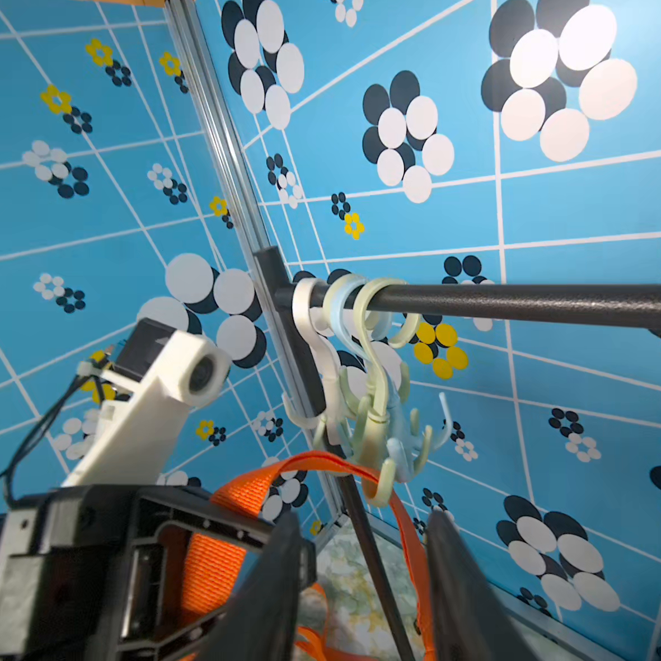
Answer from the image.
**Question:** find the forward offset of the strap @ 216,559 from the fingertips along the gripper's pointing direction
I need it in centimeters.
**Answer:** About 4.1 cm.

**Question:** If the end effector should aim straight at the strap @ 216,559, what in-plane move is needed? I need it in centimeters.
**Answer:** 6.2 cm to the left and 7.5 cm down, then it's aligned.

